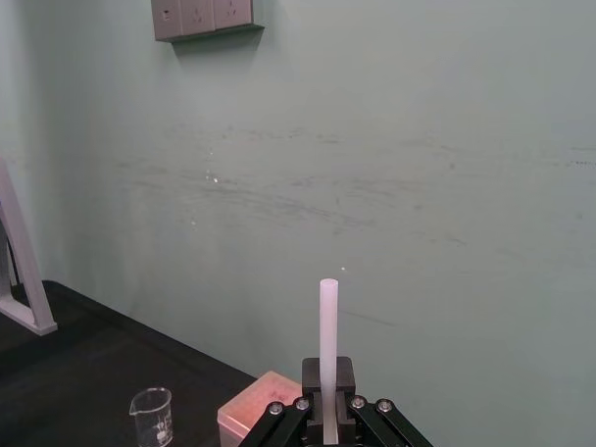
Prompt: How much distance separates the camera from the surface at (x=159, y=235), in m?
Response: 1.025 meters

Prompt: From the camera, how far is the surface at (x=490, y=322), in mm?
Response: 584 millimeters

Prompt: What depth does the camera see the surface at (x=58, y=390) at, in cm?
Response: 48.6 centimeters

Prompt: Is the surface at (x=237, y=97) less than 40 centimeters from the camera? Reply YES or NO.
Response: NO

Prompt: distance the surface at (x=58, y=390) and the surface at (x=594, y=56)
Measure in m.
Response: 0.775 meters

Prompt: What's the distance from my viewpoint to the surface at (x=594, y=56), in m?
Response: 0.453 meters

